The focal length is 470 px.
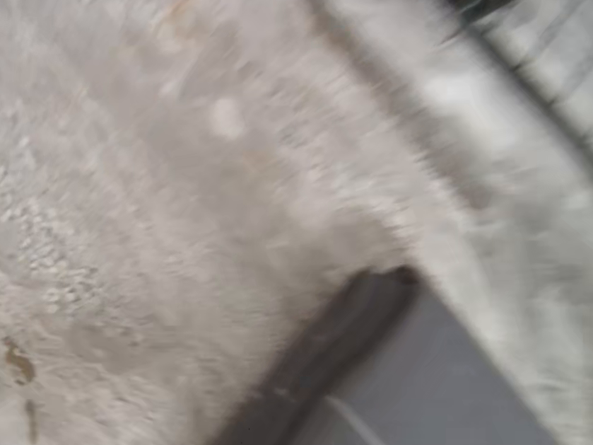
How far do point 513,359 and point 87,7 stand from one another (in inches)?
6.37

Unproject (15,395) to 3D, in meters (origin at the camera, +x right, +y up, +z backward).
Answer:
(-0.069, -0.039, -0.101)

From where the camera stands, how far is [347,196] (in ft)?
0.482

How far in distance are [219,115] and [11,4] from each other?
0.055 m

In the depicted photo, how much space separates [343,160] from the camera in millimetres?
147

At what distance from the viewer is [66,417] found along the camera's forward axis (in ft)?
0.347

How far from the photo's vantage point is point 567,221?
18.4cm

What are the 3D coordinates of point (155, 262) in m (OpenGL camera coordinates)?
(-0.037, -0.010, -0.120)

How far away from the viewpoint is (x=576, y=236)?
0.609 ft

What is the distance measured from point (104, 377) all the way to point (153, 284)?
1.02 inches

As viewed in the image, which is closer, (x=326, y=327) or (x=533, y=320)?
(x=326, y=327)

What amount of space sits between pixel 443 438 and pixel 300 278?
0.070 metres

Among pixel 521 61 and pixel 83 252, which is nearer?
pixel 83 252

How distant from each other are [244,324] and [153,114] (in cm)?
5.7

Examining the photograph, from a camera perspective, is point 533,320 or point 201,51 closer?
point 201,51

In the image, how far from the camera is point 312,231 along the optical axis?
0.463 feet

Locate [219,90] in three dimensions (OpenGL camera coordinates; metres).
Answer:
(-0.022, 0.032, -0.131)

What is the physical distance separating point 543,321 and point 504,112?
6.5cm

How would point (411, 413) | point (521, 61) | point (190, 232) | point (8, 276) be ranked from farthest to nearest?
point (521, 61), point (411, 413), point (190, 232), point (8, 276)

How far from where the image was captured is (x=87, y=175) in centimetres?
11.4

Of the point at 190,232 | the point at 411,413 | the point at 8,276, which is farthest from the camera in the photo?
the point at 411,413

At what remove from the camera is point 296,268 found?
0.453 feet

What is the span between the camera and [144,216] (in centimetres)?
12.0
